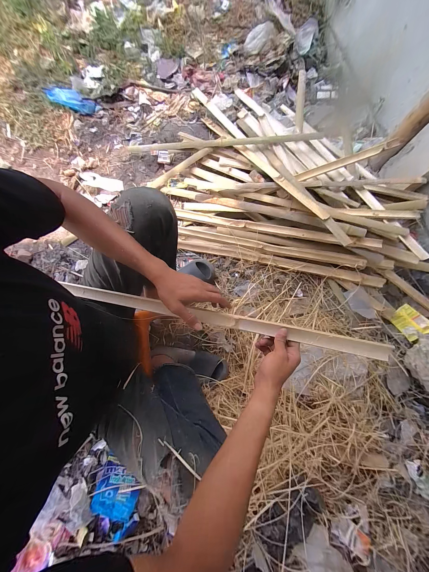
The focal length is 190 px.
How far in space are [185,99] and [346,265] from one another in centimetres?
118.1

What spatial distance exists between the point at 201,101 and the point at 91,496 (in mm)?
1756

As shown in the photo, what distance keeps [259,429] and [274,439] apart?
0.392 m

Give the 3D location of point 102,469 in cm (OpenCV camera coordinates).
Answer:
(-39.5, 64.6, 68.2)

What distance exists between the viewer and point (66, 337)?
26.1cm

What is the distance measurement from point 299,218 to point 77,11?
65.05 inches

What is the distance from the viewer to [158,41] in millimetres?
1058

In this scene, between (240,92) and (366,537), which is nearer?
(366,537)

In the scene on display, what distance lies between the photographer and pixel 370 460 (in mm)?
625

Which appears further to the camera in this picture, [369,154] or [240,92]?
[240,92]

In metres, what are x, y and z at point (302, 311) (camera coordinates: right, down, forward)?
(0.359, 0.102, 0.790)

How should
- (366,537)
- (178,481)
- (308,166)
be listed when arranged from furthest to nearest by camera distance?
(308,166) > (366,537) > (178,481)

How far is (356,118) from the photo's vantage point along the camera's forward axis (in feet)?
3.321

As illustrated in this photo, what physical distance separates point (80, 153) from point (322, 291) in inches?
52.22

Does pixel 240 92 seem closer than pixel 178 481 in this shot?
No

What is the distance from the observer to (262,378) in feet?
1.207

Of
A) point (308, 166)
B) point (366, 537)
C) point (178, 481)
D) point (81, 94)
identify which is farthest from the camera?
point (81, 94)

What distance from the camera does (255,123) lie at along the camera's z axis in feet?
3.009

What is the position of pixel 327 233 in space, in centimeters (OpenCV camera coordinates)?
(44.6, -20.7, 76.4)

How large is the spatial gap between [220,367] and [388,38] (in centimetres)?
168.1

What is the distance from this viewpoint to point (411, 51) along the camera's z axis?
827 mm

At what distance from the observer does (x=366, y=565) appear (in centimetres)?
59.4

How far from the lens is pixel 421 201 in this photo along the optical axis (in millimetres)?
719
